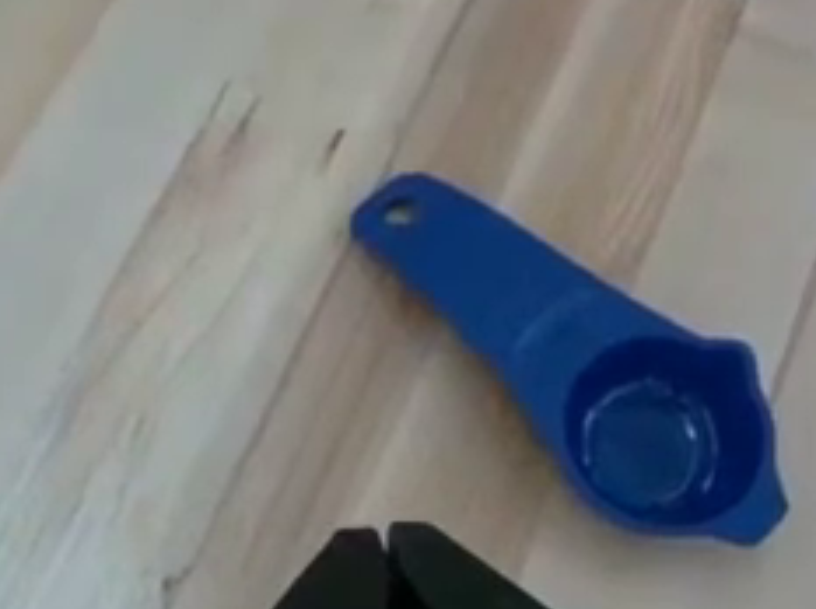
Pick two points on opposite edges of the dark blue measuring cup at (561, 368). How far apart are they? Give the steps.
Actual span: about 10.6 cm
Edge pixels: (404, 283), (779, 487)
Span in pixels = sqrt((779 - 404)^2 + (487 - 283)^2) = 427 px
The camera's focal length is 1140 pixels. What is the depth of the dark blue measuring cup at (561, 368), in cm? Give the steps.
Depth = focal length * actual span / span in pixels = 1140 * 10.6 / 427 = 28.3 cm
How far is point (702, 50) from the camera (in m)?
0.346
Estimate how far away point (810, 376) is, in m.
0.310
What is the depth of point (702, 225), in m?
0.325
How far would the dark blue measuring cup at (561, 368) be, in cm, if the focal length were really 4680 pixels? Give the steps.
Depth = focal length * actual span / span in pixels = 4680 * 10.6 / 427 = 116.2 cm
